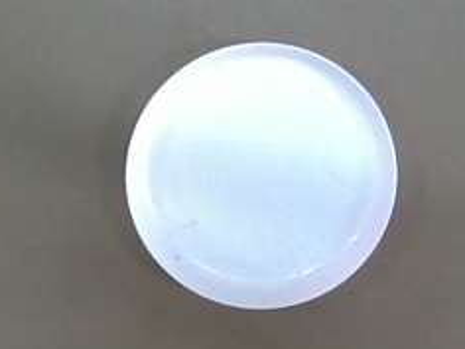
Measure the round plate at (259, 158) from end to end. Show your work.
Physical span ≈ 18.4 cm
Opposite edges: (127, 176), (395, 176)
Span in the image = 395 − 127 = 268 px
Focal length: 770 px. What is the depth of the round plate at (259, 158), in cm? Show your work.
Depth = focal length × physical span ÷ span in the image = 770 × 18.4 ÷ 268 = 52.9 cm
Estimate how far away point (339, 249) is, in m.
0.55
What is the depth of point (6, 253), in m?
0.55
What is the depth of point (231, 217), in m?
0.54
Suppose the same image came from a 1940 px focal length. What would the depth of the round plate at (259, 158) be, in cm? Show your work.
Depth = focal length × physical span ÷ span in the image = 1940 × 18.4 ÷ 268 = 133.2 cm
